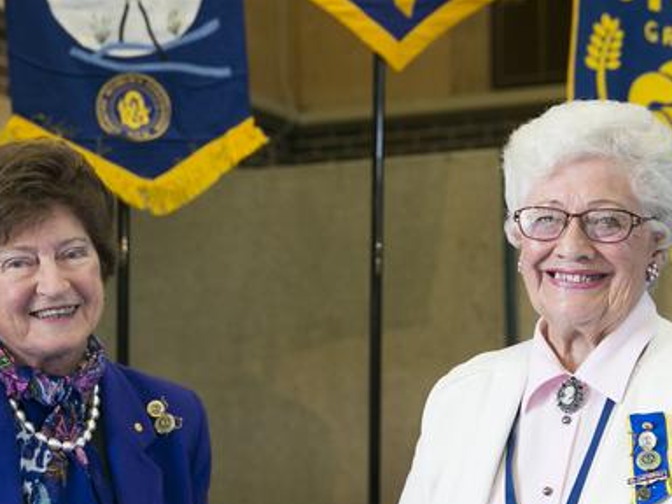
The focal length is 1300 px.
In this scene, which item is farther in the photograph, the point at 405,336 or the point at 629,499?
the point at 405,336

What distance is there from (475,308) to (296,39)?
11.5 feet

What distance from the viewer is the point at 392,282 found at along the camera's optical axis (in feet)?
19.0

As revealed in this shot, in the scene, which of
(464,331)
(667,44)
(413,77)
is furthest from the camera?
(413,77)

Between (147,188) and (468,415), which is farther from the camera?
(147,188)

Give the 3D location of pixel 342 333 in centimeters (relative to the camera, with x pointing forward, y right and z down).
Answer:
(577, 3, 36)

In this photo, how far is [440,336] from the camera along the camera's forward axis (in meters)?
5.66

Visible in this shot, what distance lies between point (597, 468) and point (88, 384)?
773 mm

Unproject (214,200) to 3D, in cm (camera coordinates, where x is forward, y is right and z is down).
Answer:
(596, -56, -24)

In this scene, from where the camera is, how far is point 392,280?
580 cm

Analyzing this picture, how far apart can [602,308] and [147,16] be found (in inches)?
80.3

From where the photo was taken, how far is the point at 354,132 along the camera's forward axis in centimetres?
849

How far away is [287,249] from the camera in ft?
19.3

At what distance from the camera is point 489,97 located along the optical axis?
26.6 ft

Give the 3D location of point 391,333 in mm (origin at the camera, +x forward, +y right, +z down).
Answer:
(5743, 243, 359)

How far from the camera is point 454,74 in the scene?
326 inches

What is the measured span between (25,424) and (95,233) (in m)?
0.31

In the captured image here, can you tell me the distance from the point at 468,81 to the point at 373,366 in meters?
4.74

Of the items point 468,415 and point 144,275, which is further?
point 144,275

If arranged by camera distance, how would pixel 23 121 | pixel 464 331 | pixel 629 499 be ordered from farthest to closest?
pixel 464 331, pixel 23 121, pixel 629 499

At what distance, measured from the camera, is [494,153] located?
18.7ft

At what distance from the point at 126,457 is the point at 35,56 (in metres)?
1.82

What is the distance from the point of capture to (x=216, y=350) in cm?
587
